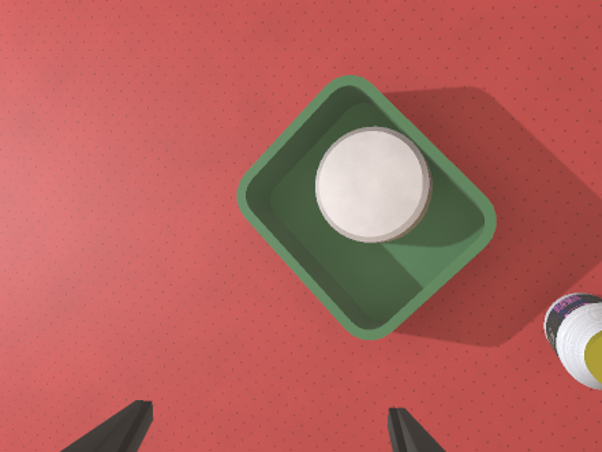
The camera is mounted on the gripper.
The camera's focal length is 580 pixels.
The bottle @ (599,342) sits twenty-nine centimetres from the camera.
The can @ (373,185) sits forty-three centimetres from the camera.
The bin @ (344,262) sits forty-seven centimetres from the camera.
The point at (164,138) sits fifty-two centimetres from the camera.
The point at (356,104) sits forty-seven centimetres from the camera.
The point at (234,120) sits fifty centimetres from the camera.
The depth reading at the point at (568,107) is forty-two centimetres.
